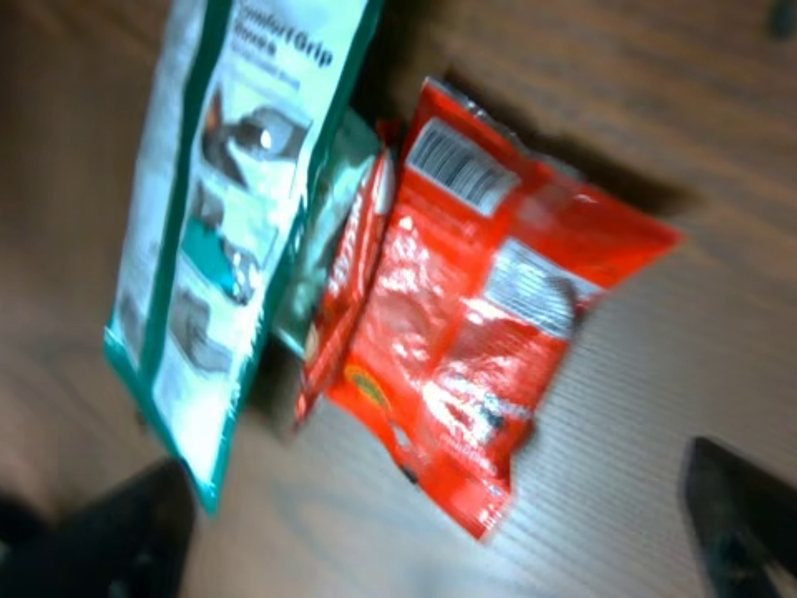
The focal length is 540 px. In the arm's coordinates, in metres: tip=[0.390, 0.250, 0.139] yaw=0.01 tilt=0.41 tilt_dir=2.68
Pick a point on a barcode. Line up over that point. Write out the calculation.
Barcode: at (450, 160)
Spot straight below the gripper: (540, 321)
Error right in the picture: about -0.037 m
Error up in the picture: about 0.057 m
Picture right, in the arm's axes = (cos(yaw), sin(yaw)) = (cos(0.01), sin(0.01)) = (1.000, 0.010)
Picture up, in the arm's axes = (-sin(yaw), cos(yaw)) = (-0.010, 1.000)
Move = error right * picture right + error up * picture up = -0.037 * (1.000, 0.010) + 0.057 * (-0.010, 1.000) = (-0.038, 0.057) m
Goal = tip + move = (0.390, 0.250) + (-0.038, 0.057) = (0.352, 0.307) m
Distance to move = sqrt((-0.038)^2 + 0.057^2) = 0.069 m
Lined up already (within 0.02 m)? 0.069 >= 0.02, so no
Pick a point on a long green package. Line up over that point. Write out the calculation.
Long green package: at (261, 57)
Spot straight below the gripper: (540, 321)
Error right in the picture: about -0.102 m
Error up in the picture: about 0.093 m
Picture right, in the arm's axes = (cos(yaw), sin(yaw)) = (cos(0.01), sin(0.01)) = (1.000, 0.010)
Picture up, in the arm's axes = (-sin(yaw), cos(yaw)) = (-0.010, 1.000)
Move = error right * picture right + error up * picture up = -0.102 * (1.000, 0.010) + 0.093 * (-0.010, 1.000) = (-0.103, 0.092) m
Goal = tip + move = (0.390, 0.250) + (-0.103, 0.092) = (0.287, 0.342) m
Distance to move = sqrt((-0.103)^2 + 0.092^2) = 0.138 m
Lined up already (within 0.02 m)? 0.138 >= 0.02, so no
